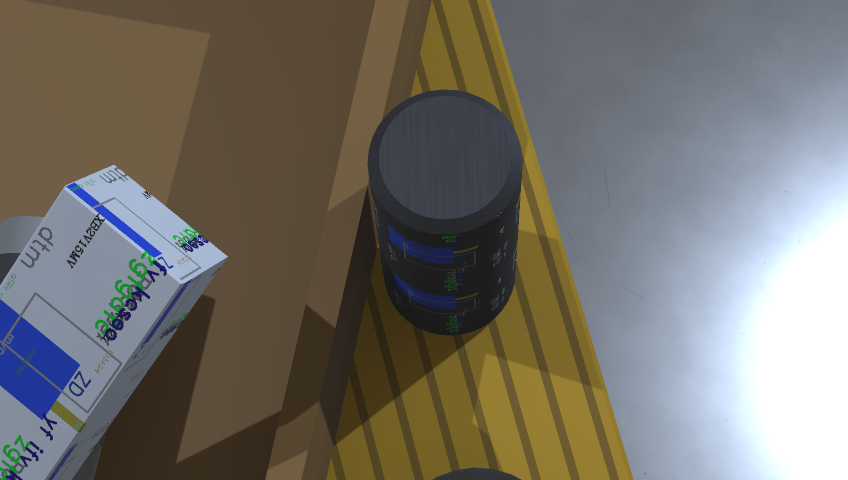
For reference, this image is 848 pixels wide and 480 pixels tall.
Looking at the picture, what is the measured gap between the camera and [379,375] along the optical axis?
775 mm

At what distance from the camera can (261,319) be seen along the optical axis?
0.78 metres

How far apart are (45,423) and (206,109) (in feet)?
0.68

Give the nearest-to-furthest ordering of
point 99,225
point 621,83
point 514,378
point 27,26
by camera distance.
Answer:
point 99,225 < point 514,378 < point 27,26 < point 621,83

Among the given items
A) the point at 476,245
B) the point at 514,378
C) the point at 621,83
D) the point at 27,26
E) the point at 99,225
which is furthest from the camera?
the point at 621,83

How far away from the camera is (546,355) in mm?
776

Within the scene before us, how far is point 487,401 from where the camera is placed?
30.35 inches

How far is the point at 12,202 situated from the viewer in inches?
31.47

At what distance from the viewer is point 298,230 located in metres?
0.79

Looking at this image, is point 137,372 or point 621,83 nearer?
point 137,372

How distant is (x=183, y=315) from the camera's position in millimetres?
656

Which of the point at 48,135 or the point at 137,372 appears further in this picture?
the point at 48,135

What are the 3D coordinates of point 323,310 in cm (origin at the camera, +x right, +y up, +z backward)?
(-3.7, -2.6, -70.6)

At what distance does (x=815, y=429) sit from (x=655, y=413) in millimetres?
123

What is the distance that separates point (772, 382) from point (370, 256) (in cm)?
79.8

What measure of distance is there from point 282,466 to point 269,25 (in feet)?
0.71

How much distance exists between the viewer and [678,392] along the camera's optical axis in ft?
4.95

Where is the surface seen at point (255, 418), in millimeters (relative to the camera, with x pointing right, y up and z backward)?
(-67, -71, -768)

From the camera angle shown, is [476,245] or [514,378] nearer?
[476,245]

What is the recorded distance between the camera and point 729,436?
4.911ft

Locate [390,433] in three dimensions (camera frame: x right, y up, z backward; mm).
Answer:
(-13, -76, -768)

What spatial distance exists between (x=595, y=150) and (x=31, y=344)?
0.98m
